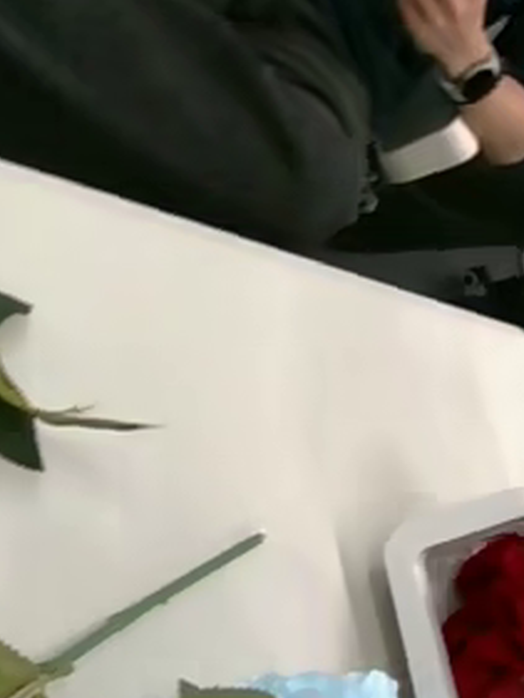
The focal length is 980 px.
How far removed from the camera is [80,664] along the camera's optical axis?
1.315 feet

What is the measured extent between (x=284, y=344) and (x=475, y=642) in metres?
0.21

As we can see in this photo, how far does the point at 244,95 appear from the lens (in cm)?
73.1

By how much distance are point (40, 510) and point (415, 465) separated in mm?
348

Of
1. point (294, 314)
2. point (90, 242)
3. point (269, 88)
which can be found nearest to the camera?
point (90, 242)

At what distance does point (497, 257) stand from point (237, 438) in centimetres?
282.5

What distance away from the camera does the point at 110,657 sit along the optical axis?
0.41 meters

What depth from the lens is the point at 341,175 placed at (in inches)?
30.43

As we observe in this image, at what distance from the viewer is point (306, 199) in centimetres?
75.3

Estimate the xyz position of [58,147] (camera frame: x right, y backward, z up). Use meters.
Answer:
(-0.147, -0.699, 0.146)

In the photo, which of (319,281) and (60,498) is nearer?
(60,498)

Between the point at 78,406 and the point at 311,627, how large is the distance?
19.1 cm

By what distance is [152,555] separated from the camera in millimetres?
455

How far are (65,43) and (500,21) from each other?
64.7 cm

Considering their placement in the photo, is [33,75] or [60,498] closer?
[60,498]

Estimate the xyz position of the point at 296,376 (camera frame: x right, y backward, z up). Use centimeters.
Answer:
(2.1, -60.5, -1.7)

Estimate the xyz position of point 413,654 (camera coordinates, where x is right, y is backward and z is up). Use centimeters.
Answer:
(8.6, -56.2, -17.5)

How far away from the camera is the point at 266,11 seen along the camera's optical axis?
957 mm

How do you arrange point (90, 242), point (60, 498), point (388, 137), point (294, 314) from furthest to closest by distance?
point (388, 137) > point (294, 314) > point (90, 242) > point (60, 498)

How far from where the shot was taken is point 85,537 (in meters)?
0.42

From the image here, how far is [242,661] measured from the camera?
0.48 meters

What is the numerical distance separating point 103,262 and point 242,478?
0.454ft

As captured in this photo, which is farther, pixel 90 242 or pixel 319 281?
pixel 319 281
